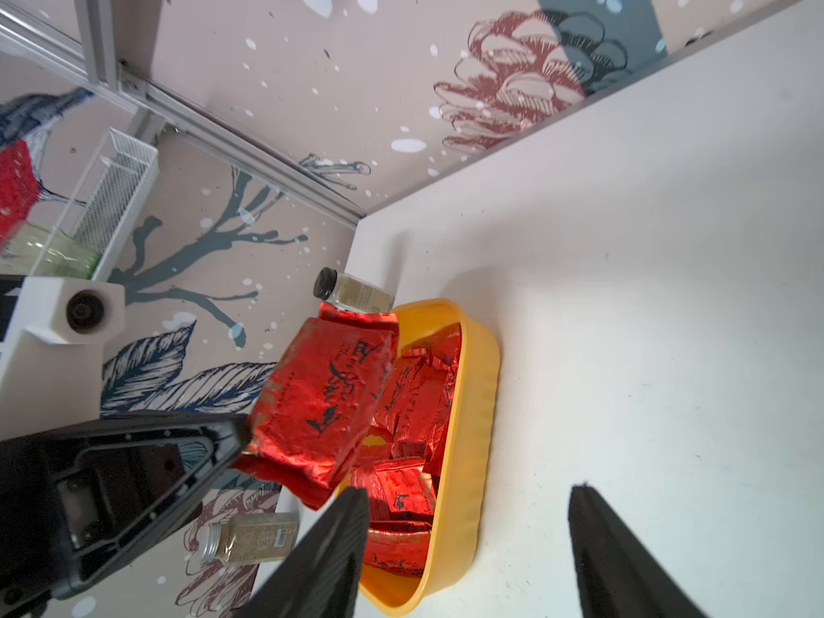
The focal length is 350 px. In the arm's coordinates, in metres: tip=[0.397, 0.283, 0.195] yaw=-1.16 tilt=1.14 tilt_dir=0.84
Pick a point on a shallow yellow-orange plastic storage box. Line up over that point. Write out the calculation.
Shallow yellow-orange plastic storage box: at (396, 593)
Where the gripper would land: (670, 509)
Offset right in the picture ≈ -0.210 m
Offset up in the picture ≈ -0.057 m
Picture right, in the arm's axes = (cos(yaw), sin(yaw)) = (cos(-1.16), sin(-1.16)) = (0.399, -0.917)
Picture up, in the arm's axes = (-sin(yaw), cos(yaw)) = (0.917, 0.399)
Move = offset right × picture right + offset up × picture up = -0.210 × (0.399, -0.917) + (-0.057) × (0.917, 0.399) = (-0.136, 0.170) m
Goal = tip + move = (0.397, 0.283) + (-0.136, 0.170) = (0.261, 0.453) m
Distance to move = √((-0.136)² + 0.170²) = 0.218 m
Lined up to begin with (within 0.02 m)? 0.218 ≥ 0.02, so no
